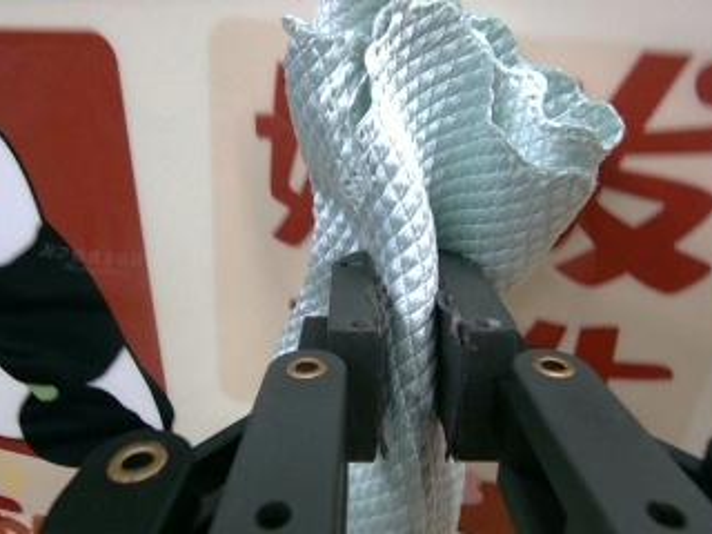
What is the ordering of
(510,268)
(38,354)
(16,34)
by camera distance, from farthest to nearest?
1. (38,354)
2. (16,34)
3. (510,268)

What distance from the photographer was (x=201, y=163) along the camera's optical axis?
11.8 cm

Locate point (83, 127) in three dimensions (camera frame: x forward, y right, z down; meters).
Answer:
(0.122, -0.069, -0.035)

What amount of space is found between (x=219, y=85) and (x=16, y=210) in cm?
7.4

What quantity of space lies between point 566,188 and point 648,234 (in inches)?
1.20

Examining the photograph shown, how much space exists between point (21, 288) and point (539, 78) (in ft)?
0.500

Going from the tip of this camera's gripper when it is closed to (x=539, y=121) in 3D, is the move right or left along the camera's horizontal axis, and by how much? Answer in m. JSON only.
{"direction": "right", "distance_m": 0.020}

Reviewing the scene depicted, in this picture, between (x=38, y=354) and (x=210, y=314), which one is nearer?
(x=210, y=314)

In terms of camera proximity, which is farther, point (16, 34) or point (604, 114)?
point (16, 34)

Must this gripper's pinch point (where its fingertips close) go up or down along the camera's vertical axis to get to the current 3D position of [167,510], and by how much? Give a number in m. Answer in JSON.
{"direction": "down", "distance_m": 0.019}

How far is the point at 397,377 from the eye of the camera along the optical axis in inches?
3.39

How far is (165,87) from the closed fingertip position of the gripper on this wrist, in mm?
73

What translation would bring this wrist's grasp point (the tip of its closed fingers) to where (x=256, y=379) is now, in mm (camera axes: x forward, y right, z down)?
(27, -38, 26)

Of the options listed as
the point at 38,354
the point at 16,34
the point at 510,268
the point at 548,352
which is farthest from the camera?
the point at 38,354

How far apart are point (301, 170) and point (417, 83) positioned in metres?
0.038

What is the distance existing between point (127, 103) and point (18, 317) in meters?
0.082

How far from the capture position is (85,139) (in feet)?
0.403

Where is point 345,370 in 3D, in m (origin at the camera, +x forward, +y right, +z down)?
(0.074, -0.001, 0.016)

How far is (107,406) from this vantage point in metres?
0.158

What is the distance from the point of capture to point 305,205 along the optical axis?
0.115 m

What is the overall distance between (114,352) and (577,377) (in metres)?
0.133

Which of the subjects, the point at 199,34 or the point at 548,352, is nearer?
the point at 548,352

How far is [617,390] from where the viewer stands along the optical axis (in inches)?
4.43

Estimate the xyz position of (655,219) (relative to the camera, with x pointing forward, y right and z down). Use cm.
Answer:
(9.6, 6.0, -1.0)

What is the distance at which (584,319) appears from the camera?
0.354 ft

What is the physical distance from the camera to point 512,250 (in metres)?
0.090

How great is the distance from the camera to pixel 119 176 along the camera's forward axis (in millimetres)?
125
